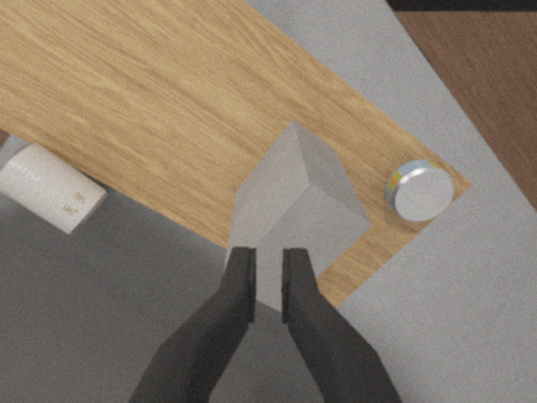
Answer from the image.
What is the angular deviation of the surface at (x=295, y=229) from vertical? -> 90 degrees.
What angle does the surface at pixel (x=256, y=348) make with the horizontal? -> 0 degrees.
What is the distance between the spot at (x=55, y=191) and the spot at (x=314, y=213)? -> 0.33 m.
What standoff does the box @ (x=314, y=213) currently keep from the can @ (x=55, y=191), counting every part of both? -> 0.17 m.
